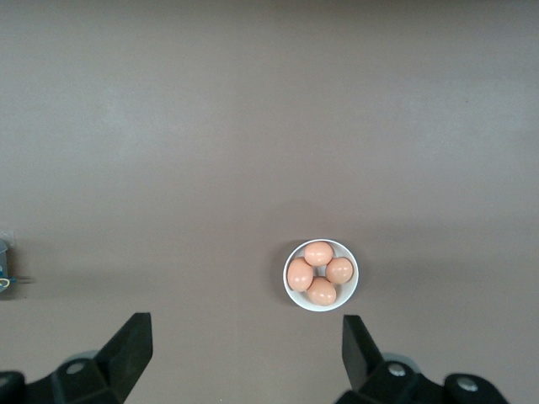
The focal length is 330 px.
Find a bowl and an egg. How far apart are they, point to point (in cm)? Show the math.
Bowl: at (345, 290), depth ≈ 52.5 cm
Egg: at (318, 252), depth ≈ 50.6 cm
Offset in the image plane ≈ 8.1 cm
Depth offset = 52.5 - 50.6 = 1.9 cm
Distance = √(offset in the image plane² + depth offset²) = √(8.1² + 1.9²) = 8.3 cm
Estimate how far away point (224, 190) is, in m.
0.54
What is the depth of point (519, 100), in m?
0.53
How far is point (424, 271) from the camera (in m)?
0.56
